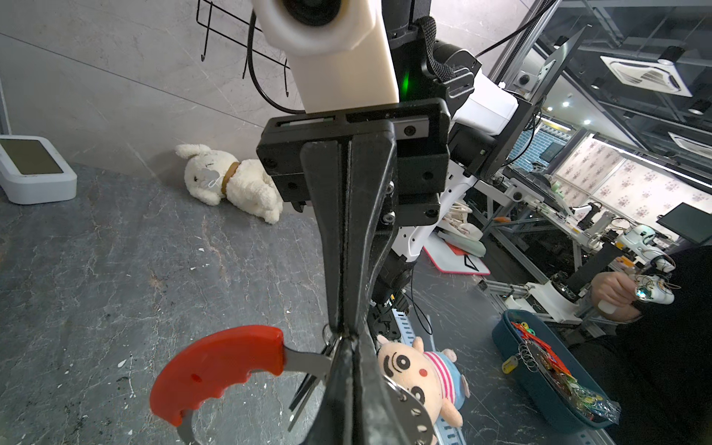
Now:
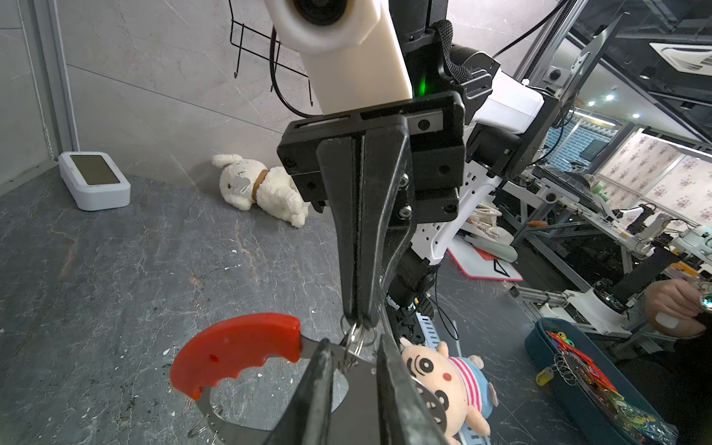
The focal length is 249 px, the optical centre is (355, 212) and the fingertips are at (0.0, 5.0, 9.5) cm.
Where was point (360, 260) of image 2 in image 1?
[347, 272]
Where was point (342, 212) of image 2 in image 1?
[328, 221]
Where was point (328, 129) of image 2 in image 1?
[312, 131]
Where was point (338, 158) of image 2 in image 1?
[324, 165]
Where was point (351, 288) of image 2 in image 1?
[337, 300]
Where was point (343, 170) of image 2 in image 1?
[330, 177]
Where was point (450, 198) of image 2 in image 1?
[432, 204]
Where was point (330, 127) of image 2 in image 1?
[314, 128]
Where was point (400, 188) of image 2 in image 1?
[386, 196]
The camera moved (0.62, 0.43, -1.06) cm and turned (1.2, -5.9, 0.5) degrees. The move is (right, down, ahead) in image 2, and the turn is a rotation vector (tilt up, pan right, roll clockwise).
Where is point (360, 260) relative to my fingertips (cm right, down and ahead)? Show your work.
Match in image 1: (347, 272)
Lens distortion: small
With the camera's turn undone = (347, 272) rotated by (-1.2, 5.9, -0.5) degrees = (373, 278)
Shift in y = 278 - 260 = 18 px
Pixels from centre = 278 - 212 = 66 px
Depth = (focal length * move down - pixels from centre * move ahead) / shift = (249 * 0.43 - 66 * (-1.06)) / 18 = (107.07 - (-69.96)) / 18 = 177.03 / 18 = 9.8 cm
Right of the camera = (x - centre x) * depth / focal length = (360 - 355) * 9.8 / 249 = 0.2 cm
Down from the camera = (y - centre y) * depth / focal length = (260 - 212) * 9.8 / 249 = 1.9 cm
Offset = (right, down, depth) - fingertips = (0.2, 1.9, 9.8) - (0.0, 5.0, 9.5) = (0.2, -3.1, 0.3) cm
Would the fingertips close on that exact spot? no
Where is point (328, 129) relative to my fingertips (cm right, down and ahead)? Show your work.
Match in image 1: (312, 131)
Lens distortion: small
With the camera's turn undone = (312, 131) rotated by (-1.2, 5.9, -0.5) degrees = (338, 138)
Shift in x = 338 - 328 = 10 px
Pixels from centre = 338 - 355 = -17 px
Depth = (focal length * move right - pixels from centre * move ahead) / shift = (249 * 0.62 - (-17) * (-1.06)) / 10 = (154.38 - 18.02) / 10 = 136.36 / 10 = 13.6 cm
Right of the camera ~ -1.5 cm
Down from the camera ~ -4.2 cm
Offset = (right, down, depth) - fingertips = (-1.5, -4.2, 13.6) - (0.0, 5.0, 9.5) = (-1.5, -9.2, 4.1) cm
Would the fingertips close on that exact spot? no
